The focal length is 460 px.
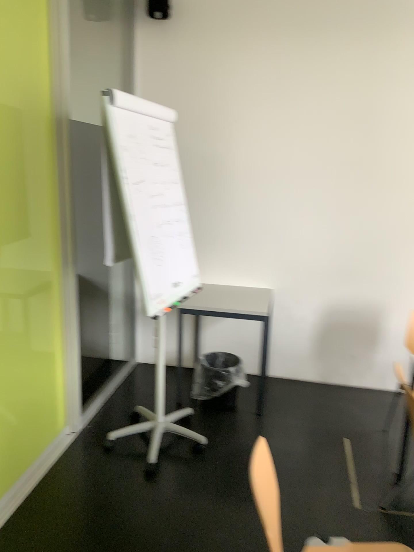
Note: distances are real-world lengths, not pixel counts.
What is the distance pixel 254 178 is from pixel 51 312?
1.76 m

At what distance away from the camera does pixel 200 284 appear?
325 cm

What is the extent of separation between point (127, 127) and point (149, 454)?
5.72 ft

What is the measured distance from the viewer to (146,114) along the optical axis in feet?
7.59

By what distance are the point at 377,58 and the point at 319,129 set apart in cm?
57

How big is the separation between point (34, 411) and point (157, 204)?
4.12 ft

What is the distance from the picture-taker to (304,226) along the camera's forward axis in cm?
337

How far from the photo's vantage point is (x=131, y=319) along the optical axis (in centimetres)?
384

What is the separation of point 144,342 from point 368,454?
6.41 feet

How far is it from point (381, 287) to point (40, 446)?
247 centimetres

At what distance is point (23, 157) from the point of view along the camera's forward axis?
2.12 meters

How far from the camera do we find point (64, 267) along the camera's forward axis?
259 centimetres

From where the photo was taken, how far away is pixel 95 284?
3578 millimetres

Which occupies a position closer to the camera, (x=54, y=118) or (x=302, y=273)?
(x=54, y=118)

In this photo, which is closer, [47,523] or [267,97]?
[47,523]

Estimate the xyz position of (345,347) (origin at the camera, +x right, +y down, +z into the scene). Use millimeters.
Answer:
(1056, 587, 3494)

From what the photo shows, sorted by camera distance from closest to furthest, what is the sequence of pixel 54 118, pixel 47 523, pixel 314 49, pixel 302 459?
pixel 47 523 → pixel 54 118 → pixel 302 459 → pixel 314 49

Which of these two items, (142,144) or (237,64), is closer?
(142,144)

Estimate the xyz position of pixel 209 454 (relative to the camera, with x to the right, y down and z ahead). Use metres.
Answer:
(0.02, 1.06, 2.63)

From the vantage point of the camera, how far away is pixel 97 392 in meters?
3.22

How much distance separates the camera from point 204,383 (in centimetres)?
314

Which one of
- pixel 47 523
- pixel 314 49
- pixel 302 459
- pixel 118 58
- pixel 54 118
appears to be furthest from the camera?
pixel 118 58

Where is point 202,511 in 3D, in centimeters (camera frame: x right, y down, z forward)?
(-2, 116, 220)
